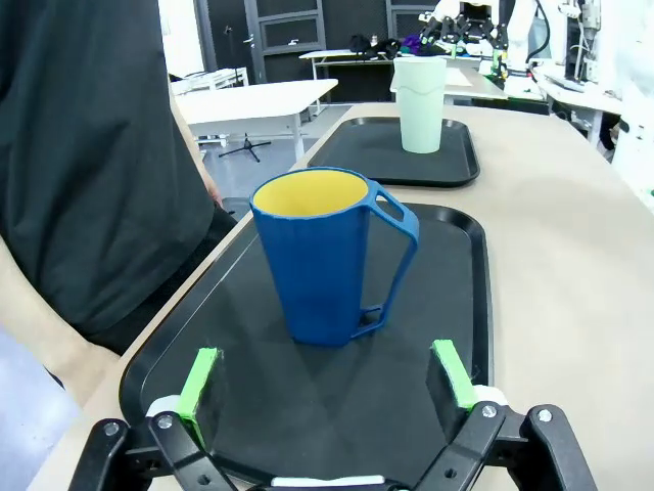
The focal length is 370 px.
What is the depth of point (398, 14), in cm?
390.9
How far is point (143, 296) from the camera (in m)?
0.396
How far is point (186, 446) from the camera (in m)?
0.079
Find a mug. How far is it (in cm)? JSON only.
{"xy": [305, 224], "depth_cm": 20.6}
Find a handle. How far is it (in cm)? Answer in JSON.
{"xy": [410, 229], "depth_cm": 22.0}
